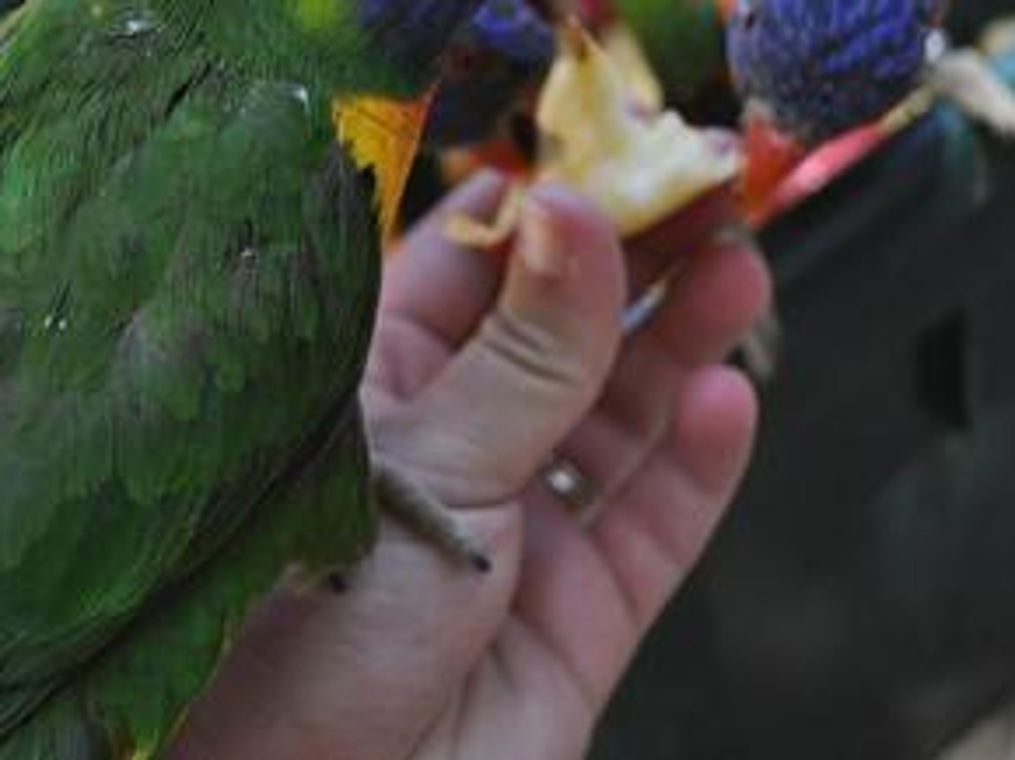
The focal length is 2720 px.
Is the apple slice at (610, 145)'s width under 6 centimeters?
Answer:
Yep.
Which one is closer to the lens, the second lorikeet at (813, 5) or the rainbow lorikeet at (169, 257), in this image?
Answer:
It looks like the rainbow lorikeet is nearer.
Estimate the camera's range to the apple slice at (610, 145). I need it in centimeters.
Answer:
It's 49.9 centimeters away.
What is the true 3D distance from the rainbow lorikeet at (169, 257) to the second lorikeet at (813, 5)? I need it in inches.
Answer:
Around 6.1 inches, point to point.
